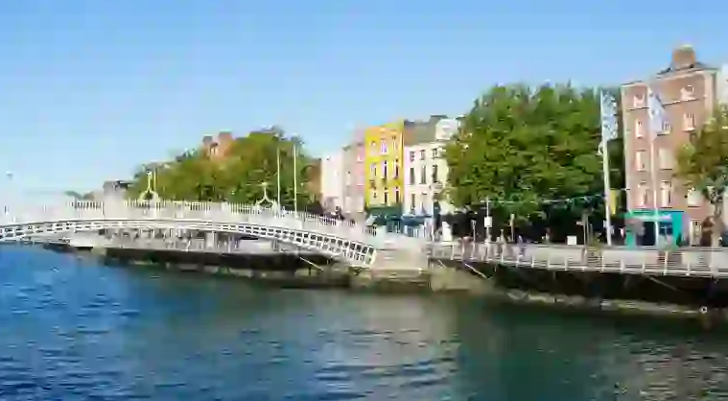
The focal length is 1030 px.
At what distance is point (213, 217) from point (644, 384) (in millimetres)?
28950

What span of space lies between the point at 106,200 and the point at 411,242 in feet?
53.7

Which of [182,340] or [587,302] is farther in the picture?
[587,302]

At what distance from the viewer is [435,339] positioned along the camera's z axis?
32841mm

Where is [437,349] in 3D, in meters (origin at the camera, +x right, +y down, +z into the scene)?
(2.12, 4.30, 30.37)

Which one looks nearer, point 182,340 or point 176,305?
point 182,340

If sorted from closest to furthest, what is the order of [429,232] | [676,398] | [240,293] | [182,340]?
[676,398], [182,340], [240,293], [429,232]

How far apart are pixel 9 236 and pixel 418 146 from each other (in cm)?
3963

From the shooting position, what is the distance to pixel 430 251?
54436 millimetres

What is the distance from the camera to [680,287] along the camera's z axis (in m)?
37.9

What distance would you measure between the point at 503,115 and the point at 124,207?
2159cm

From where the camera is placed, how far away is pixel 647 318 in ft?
121

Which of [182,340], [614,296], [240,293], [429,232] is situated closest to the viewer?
[182,340]

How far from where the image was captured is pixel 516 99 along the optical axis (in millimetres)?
57021

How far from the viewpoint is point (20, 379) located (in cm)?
2429

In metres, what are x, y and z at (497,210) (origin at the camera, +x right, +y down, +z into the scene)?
(7.54, 0.55, 59.57)

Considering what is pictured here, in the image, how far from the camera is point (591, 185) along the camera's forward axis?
57.3m

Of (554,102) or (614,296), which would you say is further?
(554,102)

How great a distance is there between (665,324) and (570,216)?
86.2 ft

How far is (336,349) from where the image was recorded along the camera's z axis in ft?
100

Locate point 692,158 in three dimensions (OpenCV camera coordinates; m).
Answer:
(13.64, -1.76, 44.08)

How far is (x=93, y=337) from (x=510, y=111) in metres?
29.5

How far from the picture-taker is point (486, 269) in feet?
165
